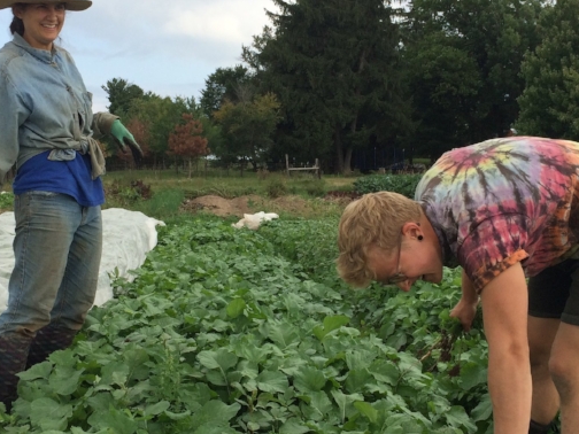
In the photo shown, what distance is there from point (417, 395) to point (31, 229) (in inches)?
73.8

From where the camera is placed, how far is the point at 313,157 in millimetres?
39540

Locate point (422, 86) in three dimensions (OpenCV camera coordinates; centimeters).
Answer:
(901, -884, 4441)

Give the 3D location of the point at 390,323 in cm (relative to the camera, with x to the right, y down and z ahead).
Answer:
(68, 72, 437)

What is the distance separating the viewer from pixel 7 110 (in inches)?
115

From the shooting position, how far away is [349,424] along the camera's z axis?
2.32m

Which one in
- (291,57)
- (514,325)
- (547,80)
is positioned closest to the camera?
(514,325)

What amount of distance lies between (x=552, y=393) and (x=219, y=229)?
29.0ft

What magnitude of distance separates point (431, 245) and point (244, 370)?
1.15 m

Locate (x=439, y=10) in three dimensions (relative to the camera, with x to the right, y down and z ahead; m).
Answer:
(10.98, -15.09, 47.99)

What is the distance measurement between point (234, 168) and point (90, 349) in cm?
3931

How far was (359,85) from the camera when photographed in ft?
130

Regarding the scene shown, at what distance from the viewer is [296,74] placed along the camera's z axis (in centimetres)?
3885

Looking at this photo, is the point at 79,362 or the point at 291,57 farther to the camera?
the point at 291,57

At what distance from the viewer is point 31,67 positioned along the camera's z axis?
10.0 ft

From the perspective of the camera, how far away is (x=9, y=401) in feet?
9.63

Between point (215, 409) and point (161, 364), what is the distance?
62 centimetres

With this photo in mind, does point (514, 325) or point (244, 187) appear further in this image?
point (244, 187)

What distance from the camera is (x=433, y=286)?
4.72 m

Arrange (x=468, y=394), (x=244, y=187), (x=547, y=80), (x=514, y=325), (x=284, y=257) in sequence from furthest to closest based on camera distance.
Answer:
(x=547, y=80) > (x=244, y=187) > (x=284, y=257) > (x=468, y=394) > (x=514, y=325)

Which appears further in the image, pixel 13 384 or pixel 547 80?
pixel 547 80

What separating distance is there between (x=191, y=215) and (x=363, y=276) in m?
15.1

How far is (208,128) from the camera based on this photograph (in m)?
38.2
